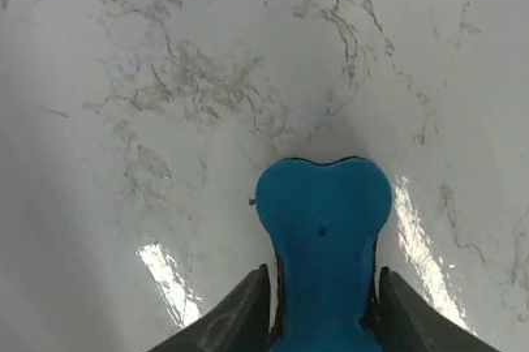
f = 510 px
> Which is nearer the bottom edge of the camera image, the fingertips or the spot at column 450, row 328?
the spot at column 450, row 328
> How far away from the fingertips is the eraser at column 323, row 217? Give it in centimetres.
2.2cm
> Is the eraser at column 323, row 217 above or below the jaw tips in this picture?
above
